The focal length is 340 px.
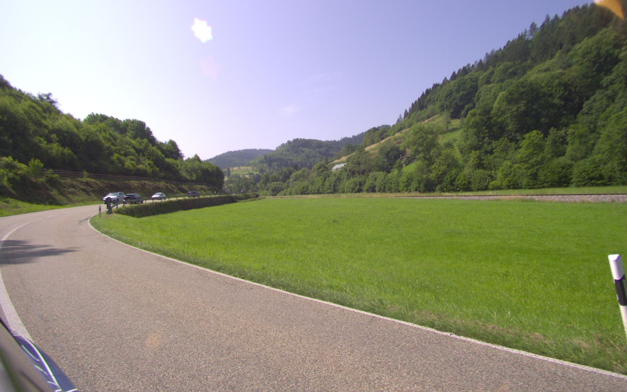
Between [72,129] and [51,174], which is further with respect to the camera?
[72,129]

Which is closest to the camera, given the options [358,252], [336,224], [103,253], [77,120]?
[103,253]

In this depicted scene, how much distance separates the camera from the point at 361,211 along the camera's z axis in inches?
1586

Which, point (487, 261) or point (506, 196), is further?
point (506, 196)

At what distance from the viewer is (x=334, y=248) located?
1722 cm

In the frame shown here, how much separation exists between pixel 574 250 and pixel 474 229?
6.80 m

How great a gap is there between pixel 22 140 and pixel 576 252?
69.5 meters

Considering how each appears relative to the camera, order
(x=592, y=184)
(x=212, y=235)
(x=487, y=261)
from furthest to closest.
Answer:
(x=592, y=184)
(x=212, y=235)
(x=487, y=261)

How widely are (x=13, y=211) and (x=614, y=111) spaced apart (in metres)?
96.3

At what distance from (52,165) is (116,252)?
2384 inches

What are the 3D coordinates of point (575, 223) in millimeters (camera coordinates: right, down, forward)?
(15266, 1582, 19746)

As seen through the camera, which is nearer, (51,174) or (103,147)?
(51,174)

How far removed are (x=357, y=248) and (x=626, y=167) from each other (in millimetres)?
74263

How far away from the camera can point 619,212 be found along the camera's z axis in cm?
2281

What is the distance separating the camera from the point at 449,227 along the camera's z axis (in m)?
21.9

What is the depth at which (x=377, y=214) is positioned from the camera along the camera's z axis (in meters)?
34.2

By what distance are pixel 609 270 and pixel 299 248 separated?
465 inches

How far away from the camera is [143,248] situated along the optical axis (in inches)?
410

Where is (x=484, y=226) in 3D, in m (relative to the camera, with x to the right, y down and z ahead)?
(10.75, 1.89, 21.18)

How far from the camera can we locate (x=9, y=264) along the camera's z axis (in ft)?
24.8

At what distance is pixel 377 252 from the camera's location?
1557cm

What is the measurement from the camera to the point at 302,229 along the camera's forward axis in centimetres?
2601

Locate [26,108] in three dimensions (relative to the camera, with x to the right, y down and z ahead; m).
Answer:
(-53.32, -15.77, 61.61)
